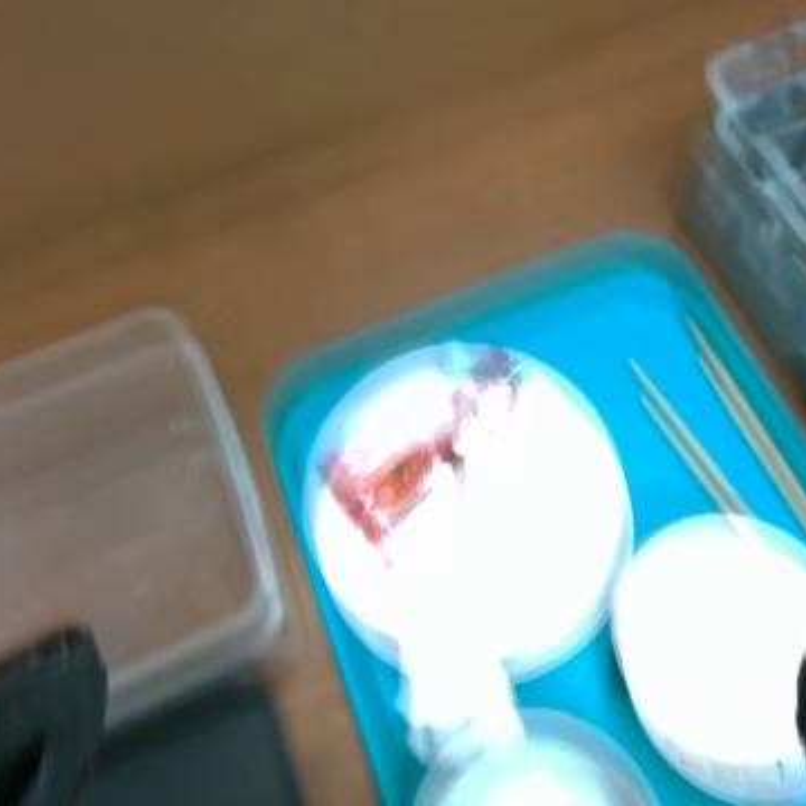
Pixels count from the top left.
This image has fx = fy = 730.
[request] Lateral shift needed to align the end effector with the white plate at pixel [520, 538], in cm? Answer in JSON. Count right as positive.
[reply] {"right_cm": 4.0}
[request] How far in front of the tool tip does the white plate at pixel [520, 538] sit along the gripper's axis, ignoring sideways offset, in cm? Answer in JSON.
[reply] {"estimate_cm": 28.9}
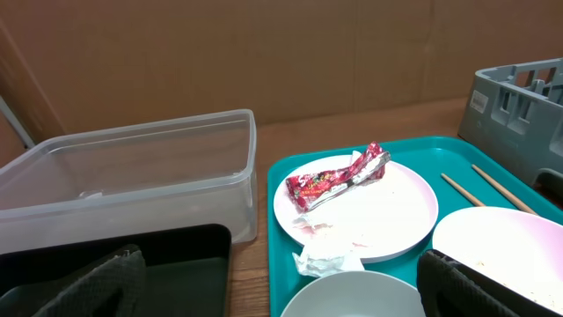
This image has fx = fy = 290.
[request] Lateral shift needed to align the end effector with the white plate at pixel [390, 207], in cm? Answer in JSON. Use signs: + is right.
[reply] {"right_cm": 12.8}
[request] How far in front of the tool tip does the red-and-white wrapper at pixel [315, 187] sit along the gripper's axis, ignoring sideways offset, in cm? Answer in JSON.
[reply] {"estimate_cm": 22.9}
